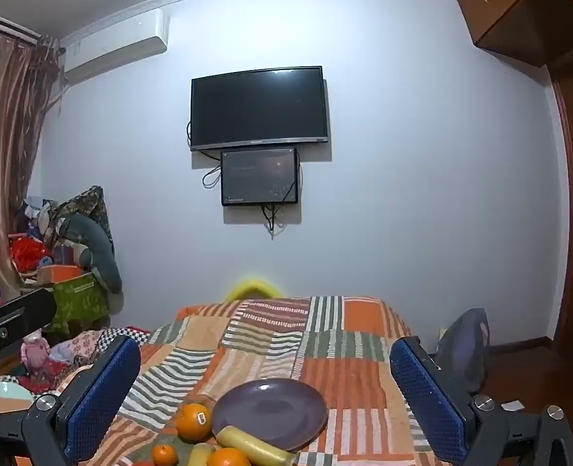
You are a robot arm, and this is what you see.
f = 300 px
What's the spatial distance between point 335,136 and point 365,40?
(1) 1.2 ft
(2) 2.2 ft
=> 2
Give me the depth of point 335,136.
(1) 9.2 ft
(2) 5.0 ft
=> 2
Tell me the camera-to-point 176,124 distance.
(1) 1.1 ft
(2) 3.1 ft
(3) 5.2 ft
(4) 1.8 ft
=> 3
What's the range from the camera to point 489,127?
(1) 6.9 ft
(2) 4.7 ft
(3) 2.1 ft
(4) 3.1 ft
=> 2
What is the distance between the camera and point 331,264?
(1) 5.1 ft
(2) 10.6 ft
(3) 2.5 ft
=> 1
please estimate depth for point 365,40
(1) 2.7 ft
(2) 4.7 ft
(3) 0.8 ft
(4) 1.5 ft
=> 2
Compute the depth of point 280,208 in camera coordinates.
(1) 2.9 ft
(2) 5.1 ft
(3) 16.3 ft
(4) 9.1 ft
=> 2
